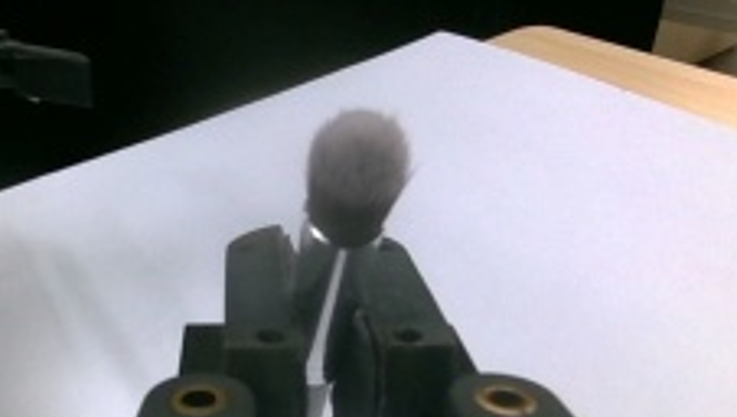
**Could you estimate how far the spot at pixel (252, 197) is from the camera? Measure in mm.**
Approx. 446 millimeters

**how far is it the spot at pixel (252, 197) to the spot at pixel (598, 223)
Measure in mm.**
Approx. 199 millimeters

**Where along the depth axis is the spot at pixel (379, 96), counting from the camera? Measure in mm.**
Approx. 553 millimeters

